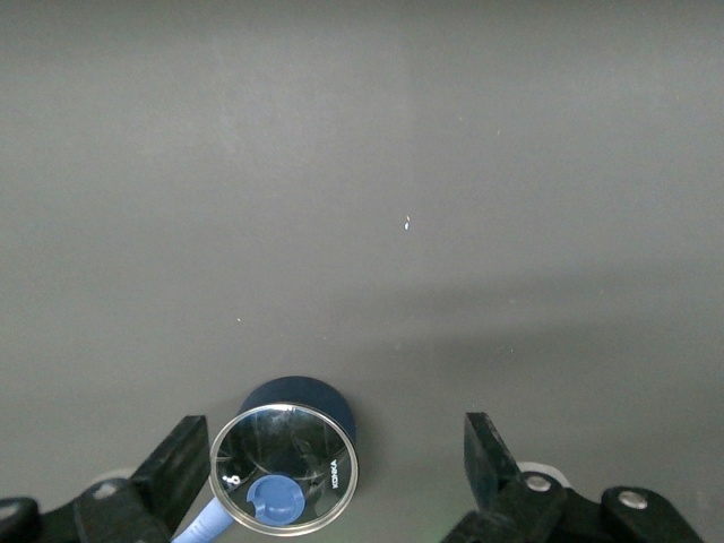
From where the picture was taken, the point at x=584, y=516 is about 10 cm away.
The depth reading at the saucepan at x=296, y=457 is 51 cm.
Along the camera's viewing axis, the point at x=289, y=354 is 56 cm out.
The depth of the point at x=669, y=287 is 54 cm.
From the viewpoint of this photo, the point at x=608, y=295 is 55 cm away.
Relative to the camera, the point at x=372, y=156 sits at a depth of 51 cm.
